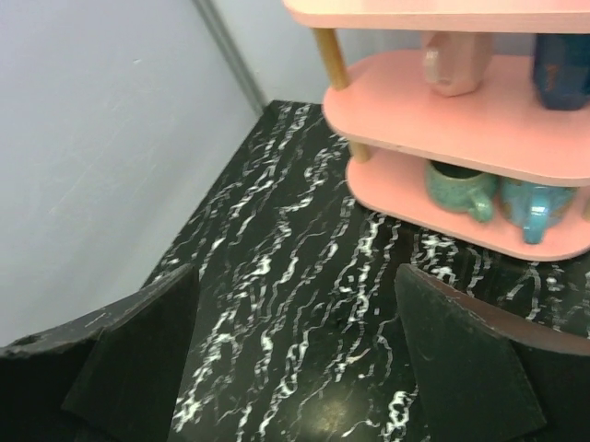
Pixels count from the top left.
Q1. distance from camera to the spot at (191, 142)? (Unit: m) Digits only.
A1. 0.800

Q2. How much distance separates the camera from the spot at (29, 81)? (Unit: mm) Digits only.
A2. 532

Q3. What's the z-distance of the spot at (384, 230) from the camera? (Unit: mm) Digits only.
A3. 611

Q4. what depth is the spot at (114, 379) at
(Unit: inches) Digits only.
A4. 3.2

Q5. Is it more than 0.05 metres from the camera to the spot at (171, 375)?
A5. Yep.

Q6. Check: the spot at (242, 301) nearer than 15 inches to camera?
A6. Nope.

